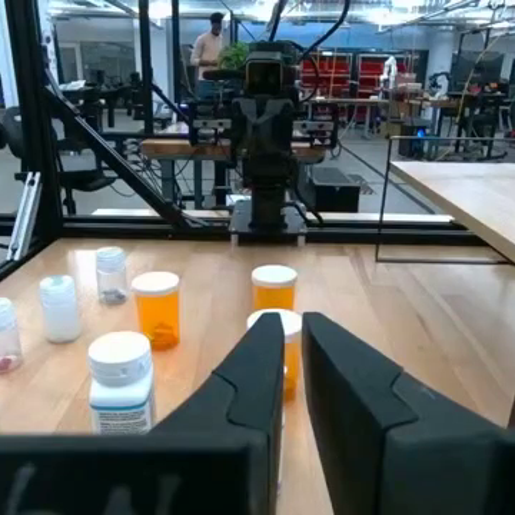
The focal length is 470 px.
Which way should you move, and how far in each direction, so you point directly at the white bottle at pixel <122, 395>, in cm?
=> 9.4 left / 12.4 down
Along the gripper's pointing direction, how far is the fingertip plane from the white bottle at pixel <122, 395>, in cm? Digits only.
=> 14.2
